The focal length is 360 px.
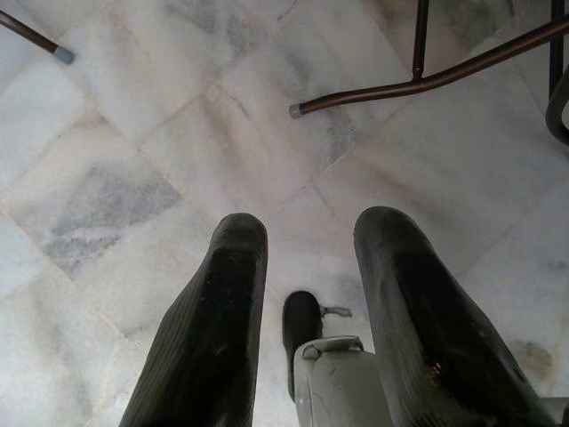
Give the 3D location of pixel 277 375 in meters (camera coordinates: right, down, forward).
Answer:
(-0.019, 0.285, 0.631)

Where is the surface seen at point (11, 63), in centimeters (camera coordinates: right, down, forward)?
(-53.6, -28.9, 69.2)

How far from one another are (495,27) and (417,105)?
0.902 feet

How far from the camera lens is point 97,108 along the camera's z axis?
0.688m

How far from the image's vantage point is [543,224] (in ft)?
2.306

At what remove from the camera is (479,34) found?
0.773 m

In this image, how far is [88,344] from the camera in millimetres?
628

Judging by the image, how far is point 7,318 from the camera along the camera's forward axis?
62.9 centimetres

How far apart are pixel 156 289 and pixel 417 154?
554mm

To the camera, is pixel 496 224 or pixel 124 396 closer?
pixel 124 396

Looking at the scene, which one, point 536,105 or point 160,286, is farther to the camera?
point 536,105

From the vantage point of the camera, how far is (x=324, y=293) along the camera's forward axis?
2.154 ft

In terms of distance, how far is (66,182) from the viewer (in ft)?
2.180

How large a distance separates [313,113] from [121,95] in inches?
14.72

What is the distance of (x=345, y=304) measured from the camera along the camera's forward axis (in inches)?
25.79

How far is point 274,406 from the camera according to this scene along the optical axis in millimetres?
623

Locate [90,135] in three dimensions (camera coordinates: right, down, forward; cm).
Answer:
(-37.6, -14.7, 67.9)

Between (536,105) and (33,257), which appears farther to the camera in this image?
(536,105)

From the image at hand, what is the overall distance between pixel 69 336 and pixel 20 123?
0.409 metres

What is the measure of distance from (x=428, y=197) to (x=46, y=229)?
71.3 cm

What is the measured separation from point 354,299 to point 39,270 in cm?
56.9
